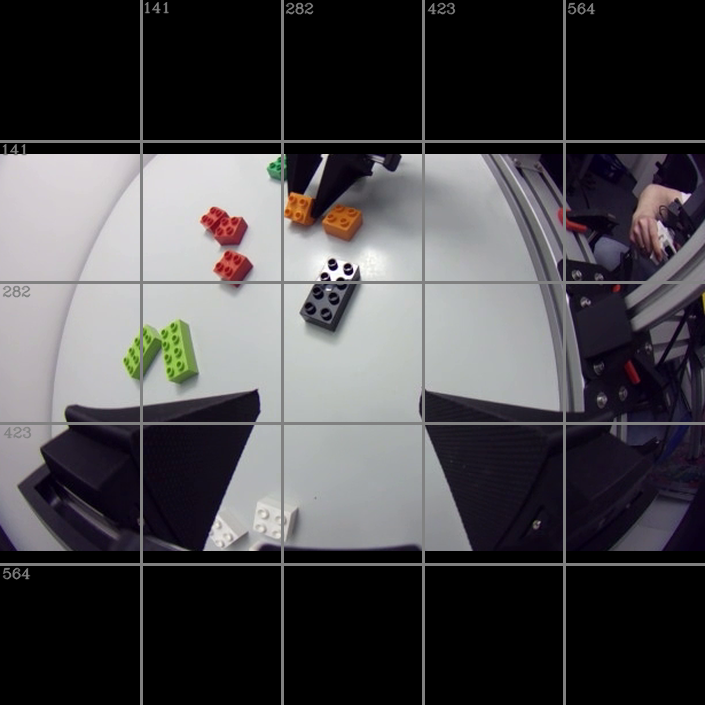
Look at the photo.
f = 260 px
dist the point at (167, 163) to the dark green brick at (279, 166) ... 42.7 centimeters
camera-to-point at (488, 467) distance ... 6.7 centimeters
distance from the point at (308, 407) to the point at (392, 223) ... 20.9 centimeters
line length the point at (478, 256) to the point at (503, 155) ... 17.5 centimeters
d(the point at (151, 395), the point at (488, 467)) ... 32.8 centimeters
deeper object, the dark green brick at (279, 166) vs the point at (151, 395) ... The dark green brick at (279, 166)
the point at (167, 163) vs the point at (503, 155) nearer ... The point at (503, 155)
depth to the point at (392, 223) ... 26.0 centimeters
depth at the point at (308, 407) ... 22.1 centimeters
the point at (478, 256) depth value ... 23.9 centimeters
